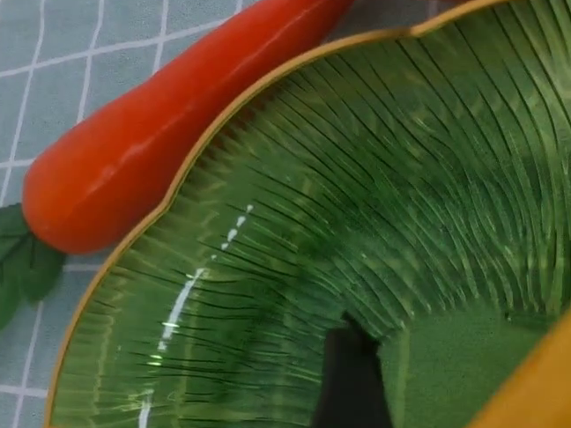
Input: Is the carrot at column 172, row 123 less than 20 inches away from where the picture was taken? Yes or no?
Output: Yes.
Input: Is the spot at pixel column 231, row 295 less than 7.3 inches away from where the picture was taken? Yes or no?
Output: No.
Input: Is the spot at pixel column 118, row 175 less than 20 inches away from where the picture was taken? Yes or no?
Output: Yes.
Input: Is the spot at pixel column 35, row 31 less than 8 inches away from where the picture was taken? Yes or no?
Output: No.
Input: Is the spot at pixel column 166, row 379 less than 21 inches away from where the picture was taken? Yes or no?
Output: Yes.
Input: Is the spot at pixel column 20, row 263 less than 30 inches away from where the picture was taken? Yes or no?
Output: Yes.
